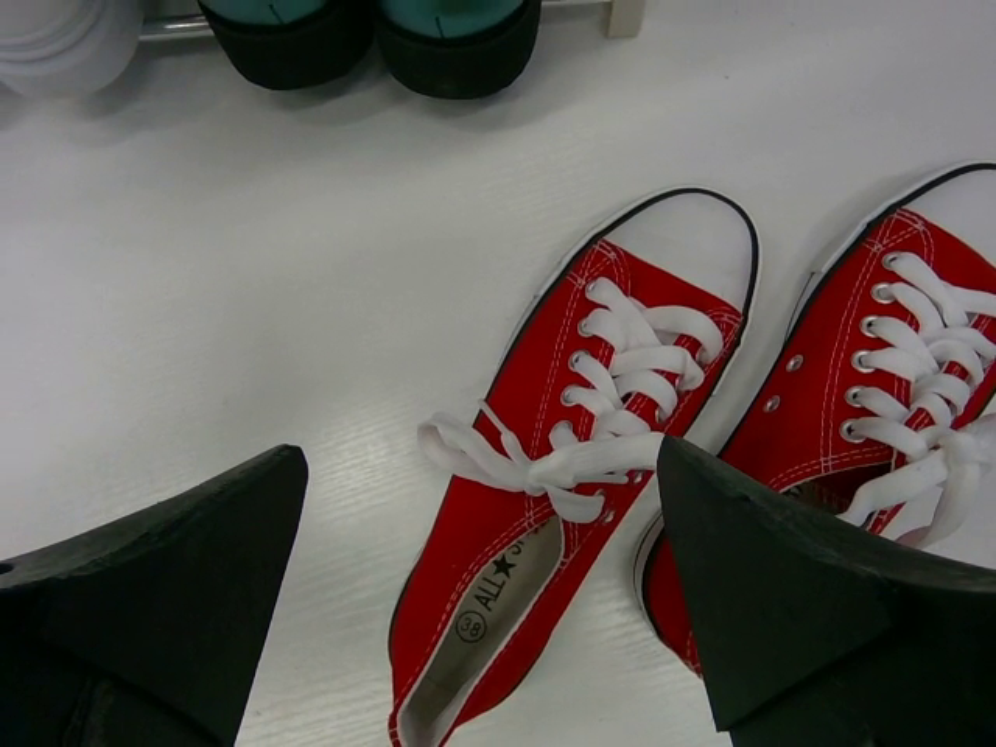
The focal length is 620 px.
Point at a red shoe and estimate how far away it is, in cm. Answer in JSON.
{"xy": [620, 350], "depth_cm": 23.9}
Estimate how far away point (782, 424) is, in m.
0.23
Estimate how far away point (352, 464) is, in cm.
29.0
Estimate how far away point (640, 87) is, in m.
0.31
